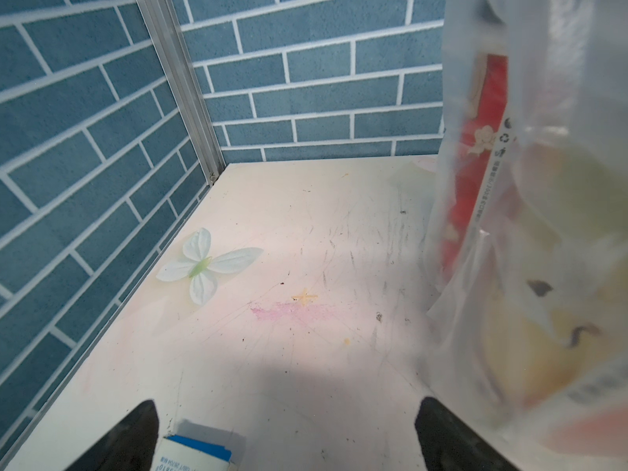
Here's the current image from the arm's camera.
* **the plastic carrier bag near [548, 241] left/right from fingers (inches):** right 3.3
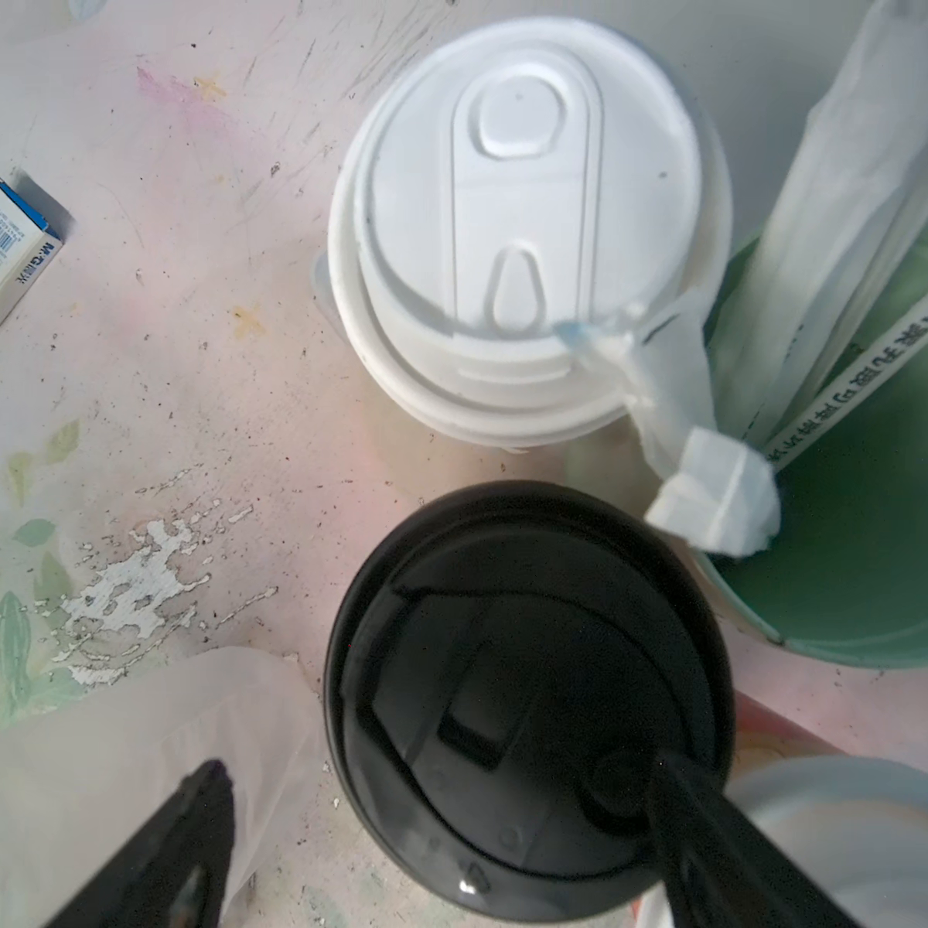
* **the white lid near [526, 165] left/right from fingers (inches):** right 0.7
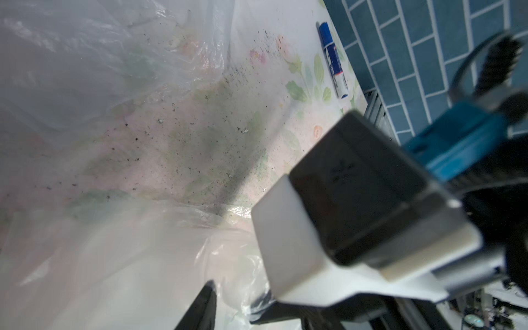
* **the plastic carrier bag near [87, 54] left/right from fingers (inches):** left 5.3
